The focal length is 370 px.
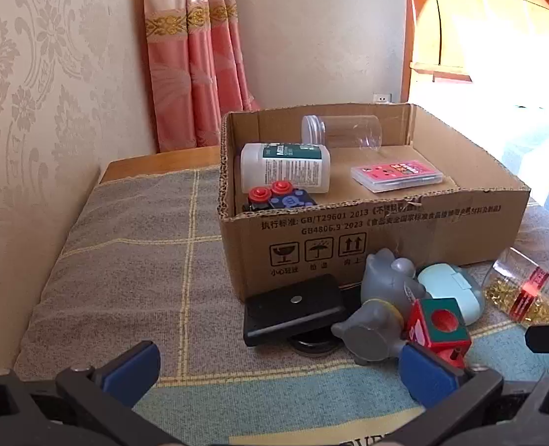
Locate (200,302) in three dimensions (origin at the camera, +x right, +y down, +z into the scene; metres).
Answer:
(-0.058, 0.061, 0.279)

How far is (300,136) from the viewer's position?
1.520 ft

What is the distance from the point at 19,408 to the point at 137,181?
15.76 inches

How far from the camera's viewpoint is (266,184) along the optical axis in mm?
343

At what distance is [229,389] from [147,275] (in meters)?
0.13

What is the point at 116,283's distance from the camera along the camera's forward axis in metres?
0.29

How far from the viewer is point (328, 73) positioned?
4.727 ft

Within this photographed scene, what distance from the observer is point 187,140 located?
36.62 inches

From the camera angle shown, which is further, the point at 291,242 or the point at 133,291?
the point at 133,291

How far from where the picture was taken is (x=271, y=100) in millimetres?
1457

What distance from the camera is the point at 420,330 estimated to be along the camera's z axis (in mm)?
194

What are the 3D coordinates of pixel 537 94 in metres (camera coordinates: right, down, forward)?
(1.089, -0.571, 1.187)

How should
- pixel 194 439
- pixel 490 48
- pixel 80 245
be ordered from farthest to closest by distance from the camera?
pixel 490 48 → pixel 80 245 → pixel 194 439

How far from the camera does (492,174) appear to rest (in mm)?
305

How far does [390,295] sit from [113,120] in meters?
0.56

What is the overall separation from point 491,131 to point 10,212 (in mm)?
1099

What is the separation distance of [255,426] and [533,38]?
1837 mm

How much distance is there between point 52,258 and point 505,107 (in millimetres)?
1372

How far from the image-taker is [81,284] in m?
0.28

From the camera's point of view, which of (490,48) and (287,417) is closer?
(287,417)

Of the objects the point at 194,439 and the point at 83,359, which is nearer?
the point at 194,439

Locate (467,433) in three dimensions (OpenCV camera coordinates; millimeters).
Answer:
(38, 41, 57)

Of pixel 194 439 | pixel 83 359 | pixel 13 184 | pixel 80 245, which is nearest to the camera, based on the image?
pixel 194 439
